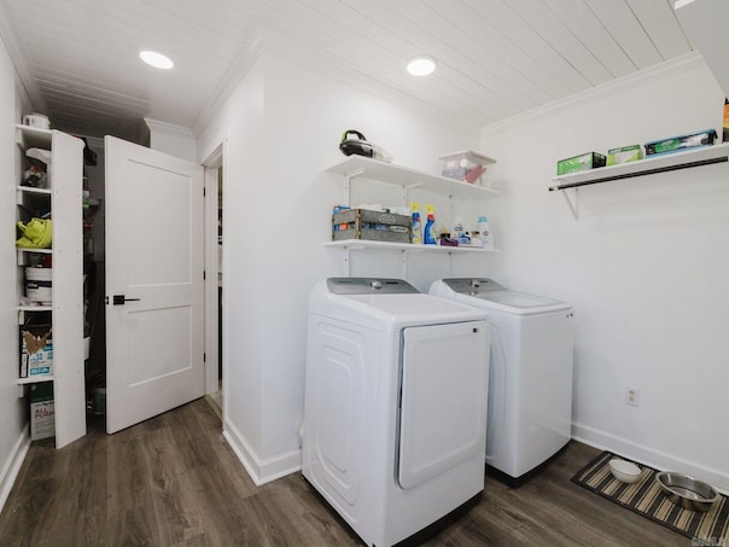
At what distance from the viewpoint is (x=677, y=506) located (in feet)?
5.61

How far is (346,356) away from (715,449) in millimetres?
2074

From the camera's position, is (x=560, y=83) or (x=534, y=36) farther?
(x=560, y=83)

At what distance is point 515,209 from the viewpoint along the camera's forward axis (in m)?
2.72

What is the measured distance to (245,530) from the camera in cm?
149

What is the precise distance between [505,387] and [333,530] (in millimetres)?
1099

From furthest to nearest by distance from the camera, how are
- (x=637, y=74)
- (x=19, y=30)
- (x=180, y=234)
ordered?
(x=180, y=234) > (x=637, y=74) > (x=19, y=30)

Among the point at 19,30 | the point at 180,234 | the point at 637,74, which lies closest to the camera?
the point at 19,30

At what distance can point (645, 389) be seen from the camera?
6.89 ft

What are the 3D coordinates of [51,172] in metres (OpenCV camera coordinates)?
(-1.96, -0.63, 2.06)

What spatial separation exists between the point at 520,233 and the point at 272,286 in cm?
198

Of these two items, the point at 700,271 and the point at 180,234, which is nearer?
the point at 700,271

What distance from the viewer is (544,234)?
8.37 ft

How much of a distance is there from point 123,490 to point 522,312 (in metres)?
2.28

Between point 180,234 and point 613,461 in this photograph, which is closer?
point 613,461

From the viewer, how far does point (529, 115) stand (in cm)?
262

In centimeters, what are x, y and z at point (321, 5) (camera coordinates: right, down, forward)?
(-20, -121, 152)

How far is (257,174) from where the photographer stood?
1854mm

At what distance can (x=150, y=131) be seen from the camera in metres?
2.77

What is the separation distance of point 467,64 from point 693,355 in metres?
2.09

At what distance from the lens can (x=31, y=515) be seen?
152 cm

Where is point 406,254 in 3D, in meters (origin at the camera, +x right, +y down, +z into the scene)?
(0.29, -0.14, 2.40)

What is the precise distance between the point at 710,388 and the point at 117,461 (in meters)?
3.38
